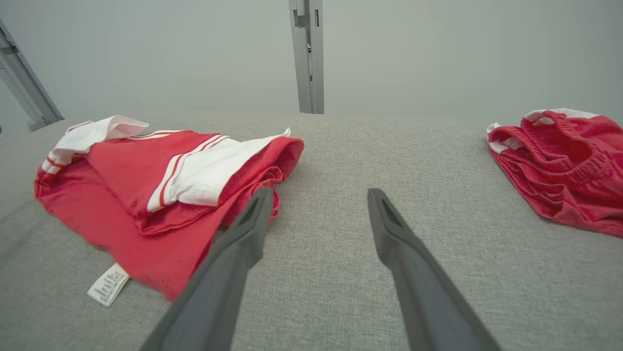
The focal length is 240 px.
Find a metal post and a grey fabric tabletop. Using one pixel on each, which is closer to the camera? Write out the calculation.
Metal post: pixel (306, 54), depth ≈ 63.6 cm
Grey fabric tabletop: pixel (341, 160), depth ≈ 28.0 cm
Comparison: 28.0 < 63.6
Closer to the camera: grey fabric tabletop
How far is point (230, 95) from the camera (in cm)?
74.3
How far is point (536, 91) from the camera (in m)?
0.576
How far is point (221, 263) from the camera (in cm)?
6.9
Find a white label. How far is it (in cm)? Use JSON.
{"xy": [107, 284], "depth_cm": 17.5}
